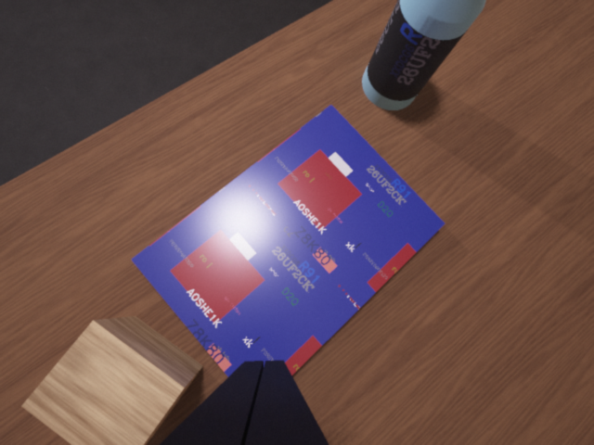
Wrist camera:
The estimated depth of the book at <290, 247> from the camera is 253 millimeters.
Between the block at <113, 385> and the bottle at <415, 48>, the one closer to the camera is the block.
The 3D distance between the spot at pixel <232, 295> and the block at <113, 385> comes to 87 millimeters.
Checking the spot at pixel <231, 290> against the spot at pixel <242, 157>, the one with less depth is the spot at pixel <231, 290>.
